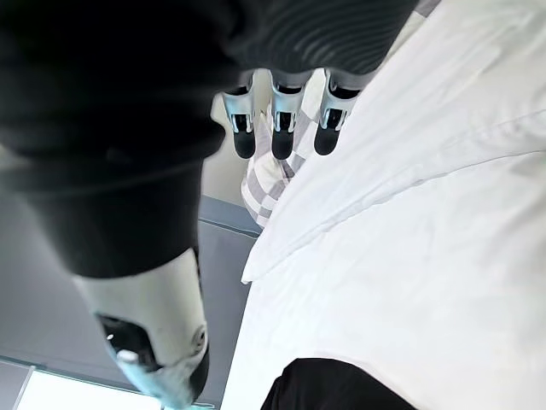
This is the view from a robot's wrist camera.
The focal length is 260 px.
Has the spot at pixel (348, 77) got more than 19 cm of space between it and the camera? No.
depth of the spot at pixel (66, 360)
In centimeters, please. Roughly 146.5 cm.
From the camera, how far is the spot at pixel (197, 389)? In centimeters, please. Roughly 8.7 cm.
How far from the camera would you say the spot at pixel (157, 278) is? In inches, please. Roughly 2.4 in.
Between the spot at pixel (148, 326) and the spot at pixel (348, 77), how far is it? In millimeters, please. Roughly 107 mm.
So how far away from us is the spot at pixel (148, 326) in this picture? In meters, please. Roughly 0.065 m.
